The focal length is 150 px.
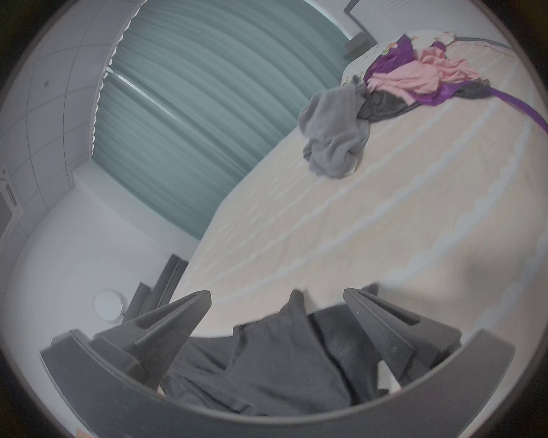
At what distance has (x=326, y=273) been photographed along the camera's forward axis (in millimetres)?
165

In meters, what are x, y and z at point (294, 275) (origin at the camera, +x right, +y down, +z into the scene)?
(0.030, 0.080, 0.201)

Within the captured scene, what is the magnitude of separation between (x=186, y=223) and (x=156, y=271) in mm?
906

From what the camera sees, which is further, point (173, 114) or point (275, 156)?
point (173, 114)

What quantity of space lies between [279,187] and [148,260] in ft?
8.014

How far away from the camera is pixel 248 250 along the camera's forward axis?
35.3cm

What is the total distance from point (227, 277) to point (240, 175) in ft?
4.829

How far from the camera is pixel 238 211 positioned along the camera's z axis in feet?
2.166

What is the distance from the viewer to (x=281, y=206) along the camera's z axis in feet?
1.180

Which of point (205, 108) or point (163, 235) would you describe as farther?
point (163, 235)

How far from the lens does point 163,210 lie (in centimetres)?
205.8

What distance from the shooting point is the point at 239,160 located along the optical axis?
5.038 feet

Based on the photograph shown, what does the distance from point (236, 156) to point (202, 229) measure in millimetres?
1419

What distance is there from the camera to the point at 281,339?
5.65 inches

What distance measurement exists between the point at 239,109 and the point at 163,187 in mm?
1503

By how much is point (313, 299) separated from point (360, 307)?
9.8cm

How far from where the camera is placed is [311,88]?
103.8cm

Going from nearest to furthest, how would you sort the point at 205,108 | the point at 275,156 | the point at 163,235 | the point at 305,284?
1. the point at 305,284
2. the point at 275,156
3. the point at 205,108
4. the point at 163,235

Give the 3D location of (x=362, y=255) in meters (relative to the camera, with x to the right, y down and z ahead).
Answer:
(0.097, 0.040, 0.144)

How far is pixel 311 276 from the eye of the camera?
0.586 feet

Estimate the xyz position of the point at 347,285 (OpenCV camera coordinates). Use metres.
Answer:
(0.077, 0.069, 0.137)

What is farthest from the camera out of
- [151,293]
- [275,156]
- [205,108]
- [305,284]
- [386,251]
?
[151,293]

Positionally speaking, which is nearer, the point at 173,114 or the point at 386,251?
the point at 386,251
